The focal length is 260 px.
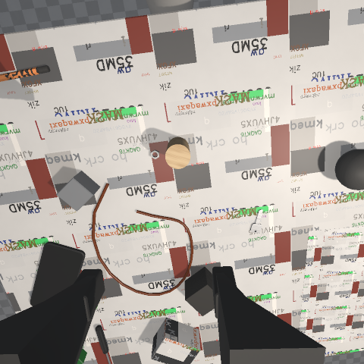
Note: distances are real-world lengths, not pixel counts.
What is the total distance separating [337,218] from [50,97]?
52.8 cm

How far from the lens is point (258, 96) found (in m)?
0.400

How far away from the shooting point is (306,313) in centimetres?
54.2

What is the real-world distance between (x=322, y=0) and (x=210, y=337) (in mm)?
643

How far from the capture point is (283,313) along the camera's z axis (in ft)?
1.777

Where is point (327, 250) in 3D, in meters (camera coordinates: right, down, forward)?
(0.285, 0.134, 0.492)

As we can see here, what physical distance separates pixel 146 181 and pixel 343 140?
1.109ft

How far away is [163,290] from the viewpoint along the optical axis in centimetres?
51.8

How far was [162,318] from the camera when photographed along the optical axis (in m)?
0.541

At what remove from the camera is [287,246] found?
1.602 feet

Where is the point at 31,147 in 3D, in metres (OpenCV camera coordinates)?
(-0.236, -0.054, 0.425)

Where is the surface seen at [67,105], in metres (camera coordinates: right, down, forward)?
(-0.172, -0.115, 0.405)

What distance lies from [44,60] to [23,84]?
47 millimetres

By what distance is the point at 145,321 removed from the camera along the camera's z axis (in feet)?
1.782

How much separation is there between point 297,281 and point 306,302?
5.9cm

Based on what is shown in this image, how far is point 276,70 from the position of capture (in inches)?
15.29

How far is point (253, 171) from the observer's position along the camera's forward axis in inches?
17.32
